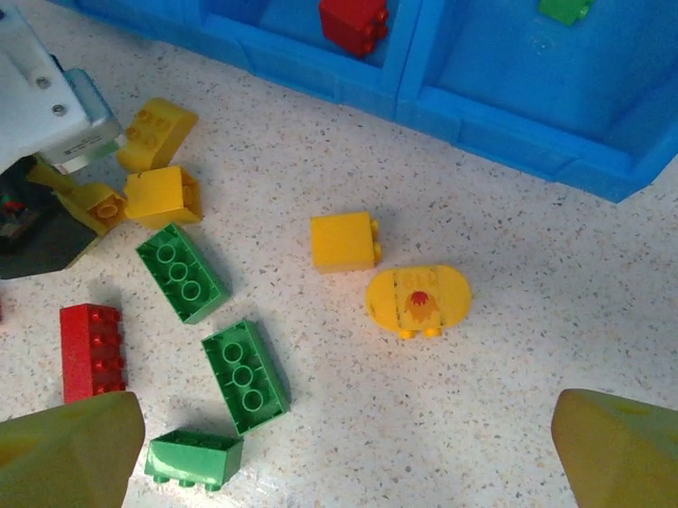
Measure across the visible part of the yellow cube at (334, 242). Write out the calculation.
Physical size ≈ 4.0 cm
Edges: (312, 245), (376, 239)
Size in pixels = √((376 − 312)² + (245 − 239)²) = 64 px
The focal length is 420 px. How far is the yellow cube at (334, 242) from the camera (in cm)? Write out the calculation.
Distance = focal length × physical size ÷ size in pixels = 420 × 4.0 ÷ 64 = 26.2 cm
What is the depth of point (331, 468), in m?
0.26
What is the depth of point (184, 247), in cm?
28.7
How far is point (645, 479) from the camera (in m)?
0.07
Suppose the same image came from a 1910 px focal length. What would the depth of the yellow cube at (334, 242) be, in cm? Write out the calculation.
Distance = focal length × physical size ÷ size in pixels = 1910 × 4.0 ÷ 64 = 119.4 cm
